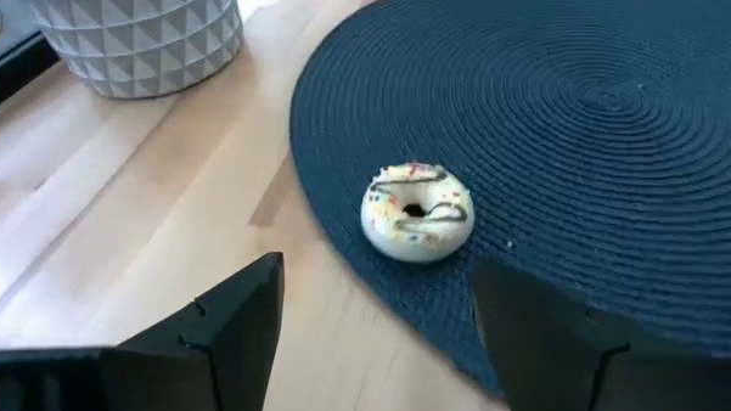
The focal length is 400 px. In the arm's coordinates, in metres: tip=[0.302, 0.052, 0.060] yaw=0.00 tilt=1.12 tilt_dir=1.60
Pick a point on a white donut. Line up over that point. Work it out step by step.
White donut: pixel (419, 240)
Where the gripper would land: (380, 360)
Offset right in the picture ≈ 0.018 m
Offset up in the picture ≈ 0.040 m
Picture right, in the arm's axes = (cos(yaw), sin(yaw)) = (cos(0.00), sin(0.00)) = (1.000, 0.000)
Picture up, in the arm's axes = (-sin(yaw), cos(yaw)) = (0.000, 1.000)
Move = offset right · picture right + offset up · picture up = 0.018 · (1.000, 0.000) + 0.040 · (0.000, 1.000) = (0.018, 0.040) m
New position = tip + move = (0.302, 0.052) + (0.018, 0.040) = (0.320, 0.092) m
Distance to move = √(0.018² + 0.040²) = 0.044 m
Lined up to begin with (within 0.02 m)? 0.044 ≥ 0.02, so no
